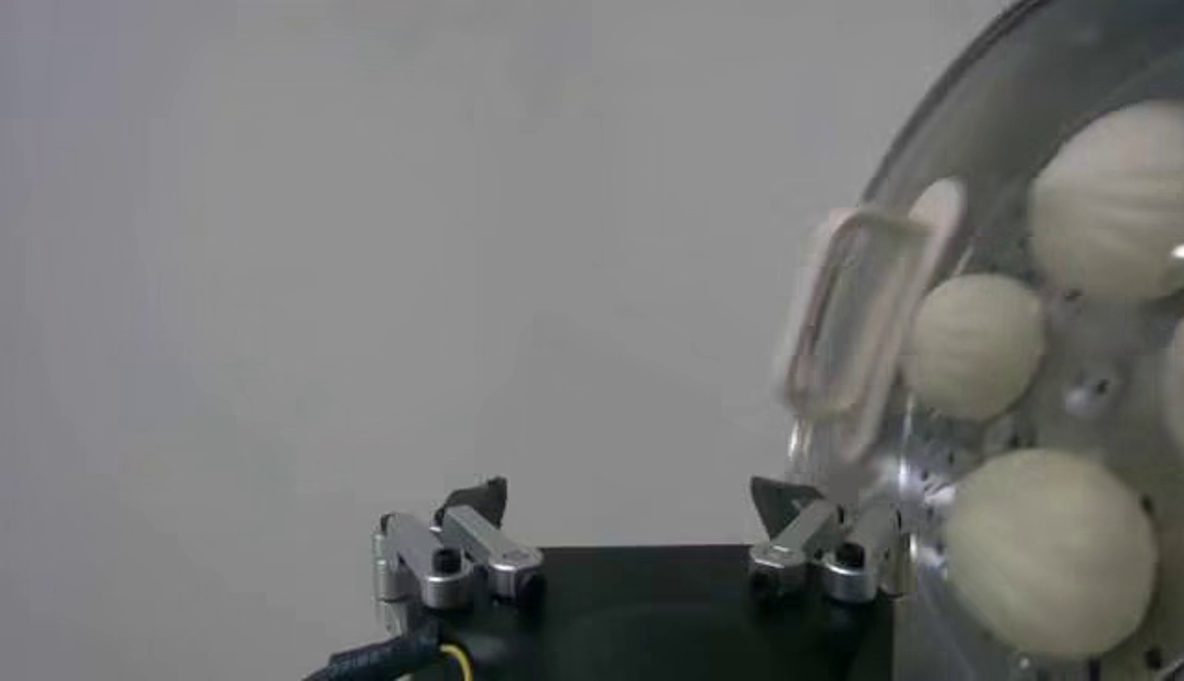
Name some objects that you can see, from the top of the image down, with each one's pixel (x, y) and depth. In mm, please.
- white steamed bun: [1107, 211], 221 mm
- white steamed bun: [975, 343], 296 mm
- white steamed bun: [1053, 554], 218 mm

